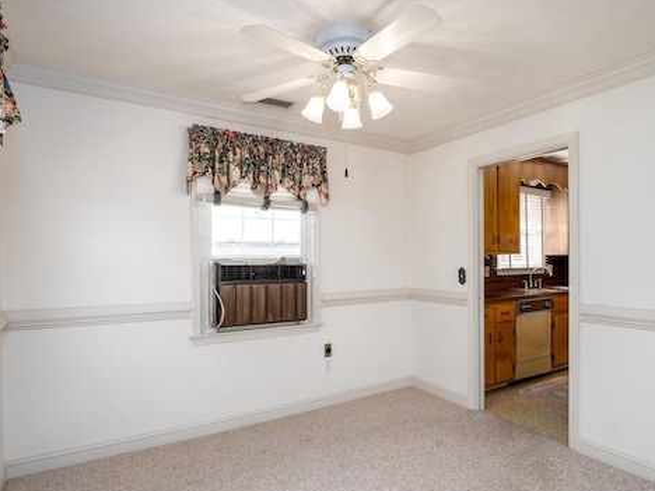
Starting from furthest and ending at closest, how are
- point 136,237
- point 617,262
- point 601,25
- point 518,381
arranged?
point 518,381 → point 136,237 → point 617,262 → point 601,25

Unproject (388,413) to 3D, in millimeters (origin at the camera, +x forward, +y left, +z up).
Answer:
(3457, -528, -1435)

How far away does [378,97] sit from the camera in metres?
2.07

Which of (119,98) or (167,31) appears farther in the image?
(119,98)

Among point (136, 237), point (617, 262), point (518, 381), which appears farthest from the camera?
point (518, 381)

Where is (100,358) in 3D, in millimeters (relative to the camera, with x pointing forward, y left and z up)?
(2846, 1506, -759)

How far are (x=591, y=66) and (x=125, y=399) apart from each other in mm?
3754

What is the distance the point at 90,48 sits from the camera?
8.02 feet

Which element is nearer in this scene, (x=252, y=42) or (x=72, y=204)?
(x=252, y=42)

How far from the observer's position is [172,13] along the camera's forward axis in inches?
81.3

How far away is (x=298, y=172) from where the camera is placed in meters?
3.51

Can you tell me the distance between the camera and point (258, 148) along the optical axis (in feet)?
10.9

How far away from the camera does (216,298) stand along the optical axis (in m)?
3.20

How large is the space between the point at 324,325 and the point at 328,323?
0.15ft

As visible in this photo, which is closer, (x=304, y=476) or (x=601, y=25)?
(x=601, y=25)

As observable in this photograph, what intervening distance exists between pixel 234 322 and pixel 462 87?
2.39 meters

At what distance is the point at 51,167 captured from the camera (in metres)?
2.74

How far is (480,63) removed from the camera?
8.14 feet

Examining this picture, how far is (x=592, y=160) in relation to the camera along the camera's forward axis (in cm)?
263

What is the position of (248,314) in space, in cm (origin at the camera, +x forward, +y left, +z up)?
(325, 61, -54)

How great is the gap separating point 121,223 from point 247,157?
1.01m

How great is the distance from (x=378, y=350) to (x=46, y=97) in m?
3.25

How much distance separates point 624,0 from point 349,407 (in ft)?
11.0
